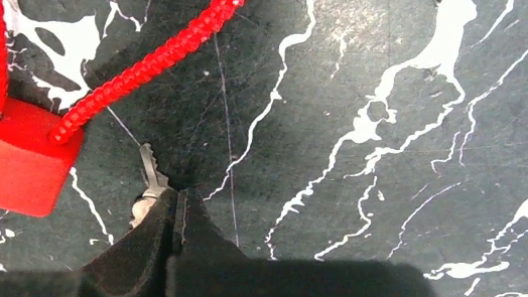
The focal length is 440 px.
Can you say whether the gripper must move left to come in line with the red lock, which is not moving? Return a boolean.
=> True
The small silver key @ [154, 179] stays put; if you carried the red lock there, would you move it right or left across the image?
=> right
